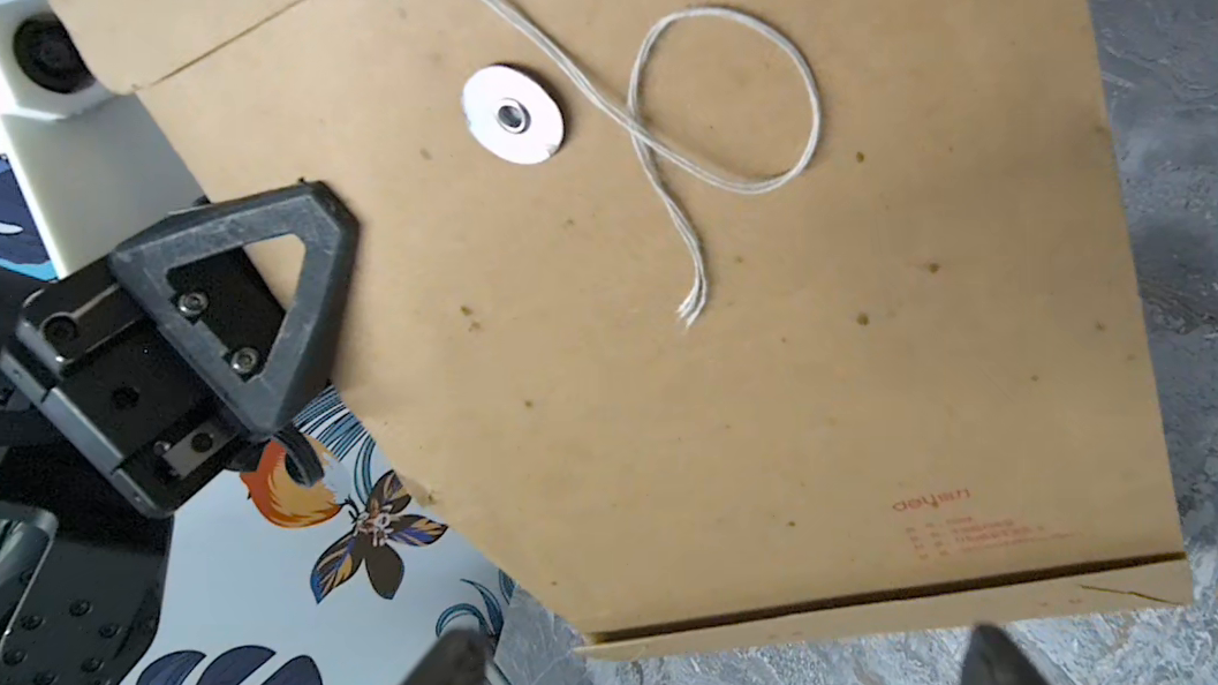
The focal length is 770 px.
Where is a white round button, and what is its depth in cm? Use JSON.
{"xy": [517, 123], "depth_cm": 19.0}
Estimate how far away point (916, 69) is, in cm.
15.7
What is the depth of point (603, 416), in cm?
23.9
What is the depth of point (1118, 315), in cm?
17.5
